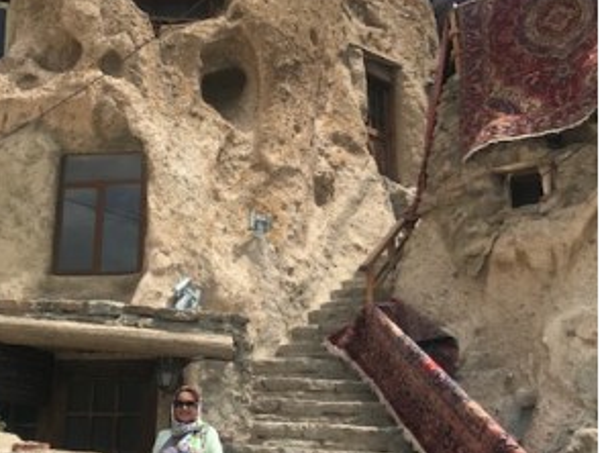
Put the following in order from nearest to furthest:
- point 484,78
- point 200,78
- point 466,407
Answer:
point 466,407
point 484,78
point 200,78

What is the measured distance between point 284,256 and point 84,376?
153 inches

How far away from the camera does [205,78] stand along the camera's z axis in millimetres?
14556

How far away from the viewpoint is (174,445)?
259 inches

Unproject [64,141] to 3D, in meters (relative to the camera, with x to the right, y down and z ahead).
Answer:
(-2.77, -0.99, 12.56)

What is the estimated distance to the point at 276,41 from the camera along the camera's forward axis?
14056 mm

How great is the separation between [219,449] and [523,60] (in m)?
6.56

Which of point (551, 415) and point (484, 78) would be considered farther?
point (484, 78)

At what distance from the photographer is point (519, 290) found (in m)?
10.8

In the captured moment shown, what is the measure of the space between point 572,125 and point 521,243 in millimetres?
1233

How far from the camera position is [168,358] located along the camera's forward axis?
855 cm

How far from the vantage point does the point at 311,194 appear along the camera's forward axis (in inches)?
543

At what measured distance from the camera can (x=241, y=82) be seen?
573 inches

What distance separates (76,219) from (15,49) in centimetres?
222

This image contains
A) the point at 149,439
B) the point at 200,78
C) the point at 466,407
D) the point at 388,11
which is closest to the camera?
the point at 466,407

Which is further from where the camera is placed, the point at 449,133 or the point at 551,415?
the point at 449,133

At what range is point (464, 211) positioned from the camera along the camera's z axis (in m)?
11.5

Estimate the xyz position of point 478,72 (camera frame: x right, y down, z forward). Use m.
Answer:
(1.90, -1.66, 11.93)

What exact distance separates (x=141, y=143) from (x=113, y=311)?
430 cm

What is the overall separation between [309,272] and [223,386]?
5013 mm

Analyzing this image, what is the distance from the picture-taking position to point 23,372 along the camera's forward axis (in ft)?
31.2

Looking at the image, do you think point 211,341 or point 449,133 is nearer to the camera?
point 211,341

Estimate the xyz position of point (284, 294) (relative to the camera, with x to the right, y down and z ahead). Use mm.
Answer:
(-207, 807, 12926)
